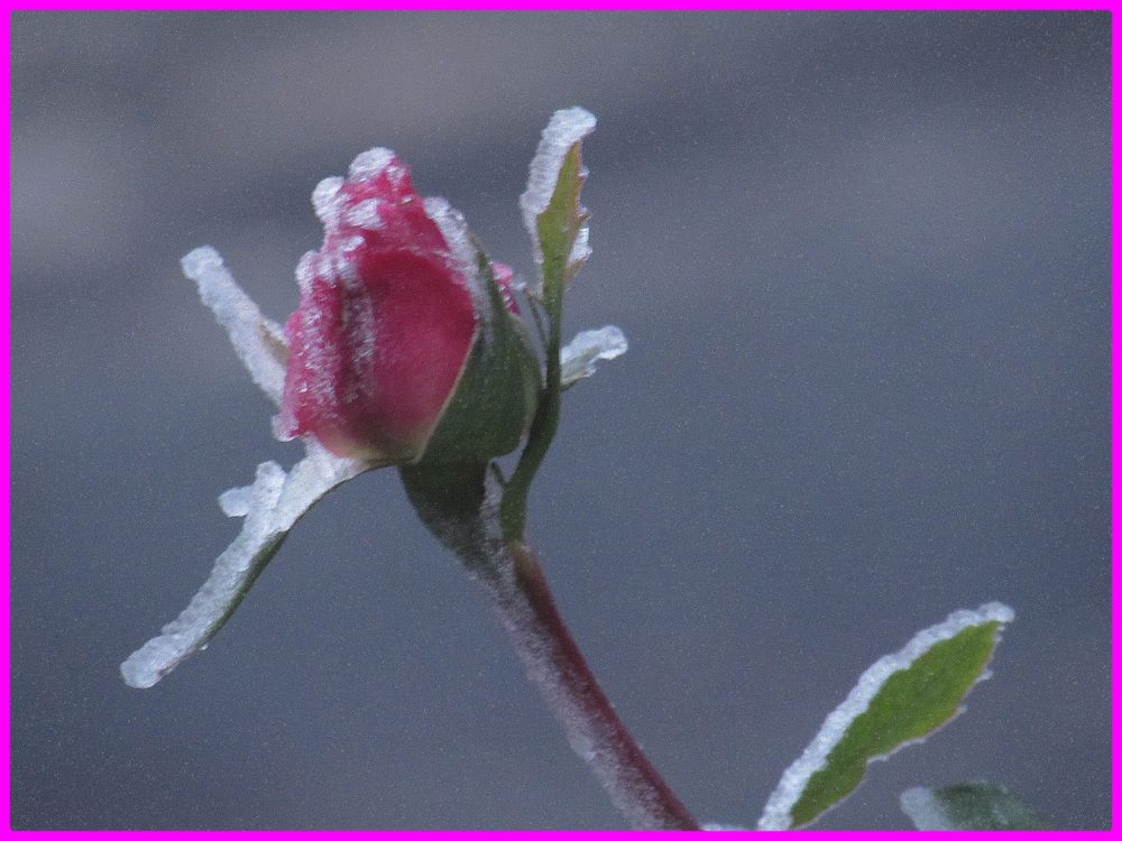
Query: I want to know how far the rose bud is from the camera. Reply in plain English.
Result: The distance between the lens and the rose bud is 6.4 in.
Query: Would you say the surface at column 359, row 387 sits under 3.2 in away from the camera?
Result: no
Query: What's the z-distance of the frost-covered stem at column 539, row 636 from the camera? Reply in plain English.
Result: The image puts the frost-covered stem at column 539, row 636 at a depth of 6.5 in.
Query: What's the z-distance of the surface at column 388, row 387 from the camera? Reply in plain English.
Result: The z-distance from the camera to the surface at column 388, row 387 is 6.3 in.
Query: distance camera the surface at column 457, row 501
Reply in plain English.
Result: The camera sees the surface at column 457, row 501 at a depth of 6.5 in.
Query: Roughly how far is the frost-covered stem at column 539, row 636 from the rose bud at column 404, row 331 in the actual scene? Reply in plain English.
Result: The distance from the frost-covered stem at column 539, row 636 to the rose bud at column 404, row 331 is 1.2 in.
